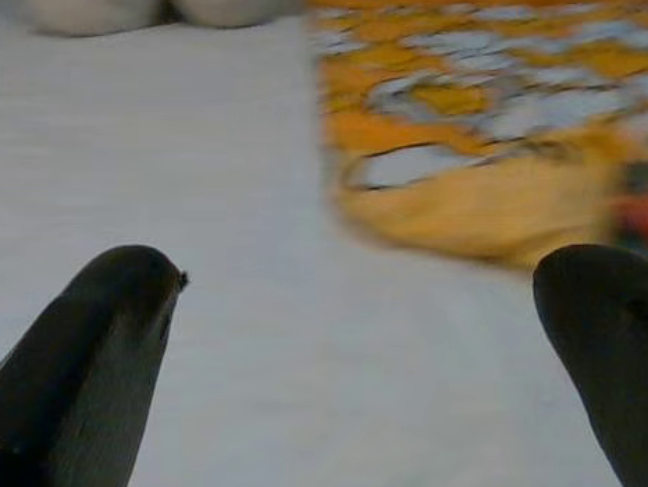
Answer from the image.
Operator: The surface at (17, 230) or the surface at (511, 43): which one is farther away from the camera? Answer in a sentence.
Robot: Of the surface at (17, 230) and the surface at (511, 43), the one farther from the camera is the surface at (511, 43).
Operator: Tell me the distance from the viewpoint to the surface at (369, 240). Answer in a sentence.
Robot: The distance between the lens and the surface at (369, 240) is 0.412 meters.
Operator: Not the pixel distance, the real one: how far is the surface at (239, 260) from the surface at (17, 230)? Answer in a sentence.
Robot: The distance from the surface at (239, 260) to the surface at (17, 230) is 0.193 meters.
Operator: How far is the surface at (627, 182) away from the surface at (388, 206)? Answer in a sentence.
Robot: Going straight from the surface at (627, 182) to the surface at (388, 206) covers 0.170 meters.
